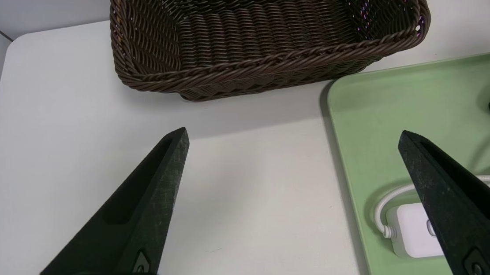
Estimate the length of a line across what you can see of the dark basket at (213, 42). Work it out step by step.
True span ~ 28.4 cm
Opposite edges: (111, 43), (419, 43)
Span in pixels = 419 - 111 = 308 px
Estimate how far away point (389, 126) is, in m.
0.33
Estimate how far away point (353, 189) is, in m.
0.30
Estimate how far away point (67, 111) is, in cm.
36.6
